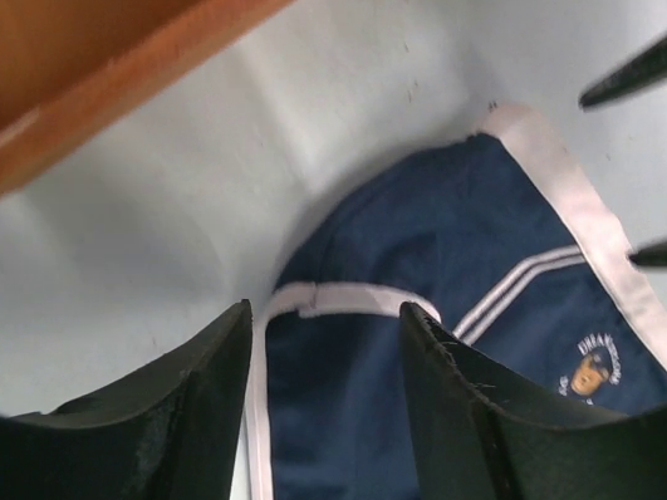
1. Which is further into the scene, the spot at pixel column 249, row 143 or the spot at pixel column 3, row 48?
spot at pixel column 249, row 143
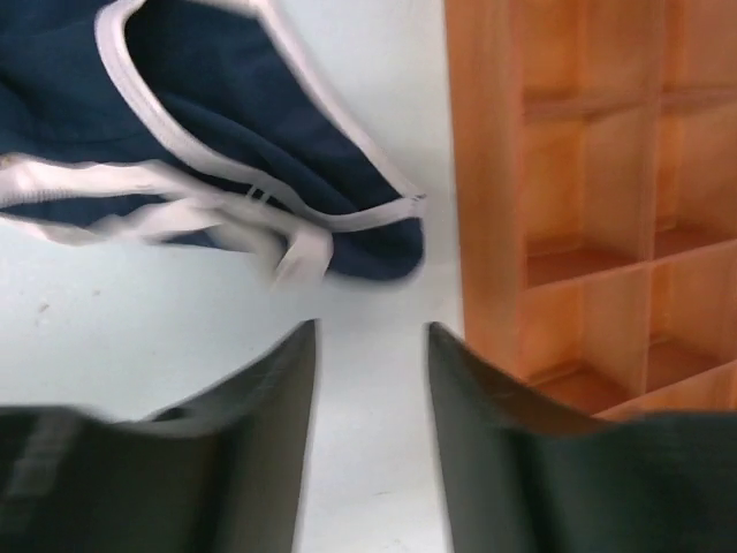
2. Which is further into the scene, the spot at pixel column 666, row 297 or the spot at pixel column 53, row 245?
spot at pixel column 666, row 297
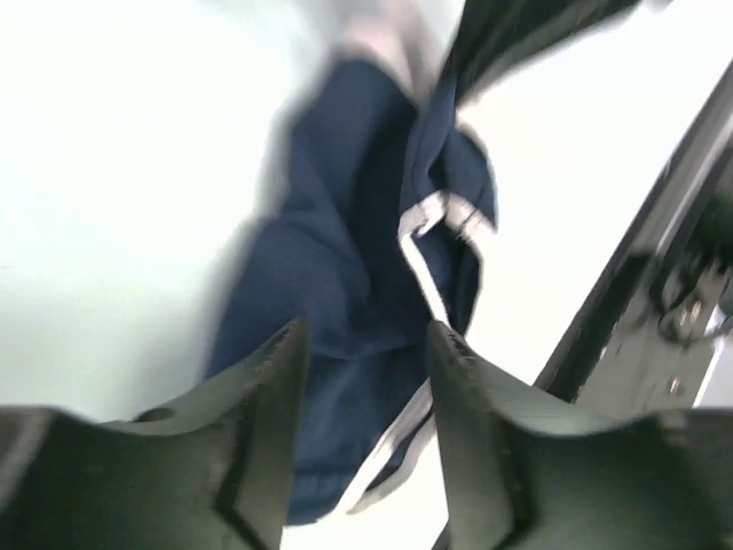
3. Which is further into the scene, the spot at pixel column 206, row 504 or the spot at pixel column 594, row 167?
spot at pixel column 594, row 167
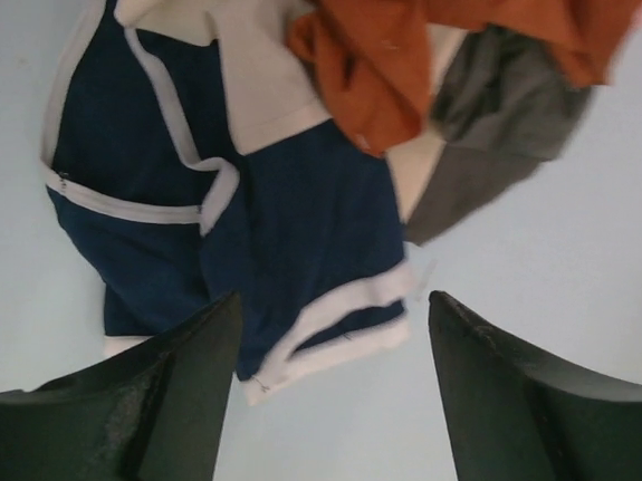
4. Which is further into the scene, the spot at pixel column 615, row 35 or the spot at pixel column 29, row 234?
spot at pixel column 29, row 234
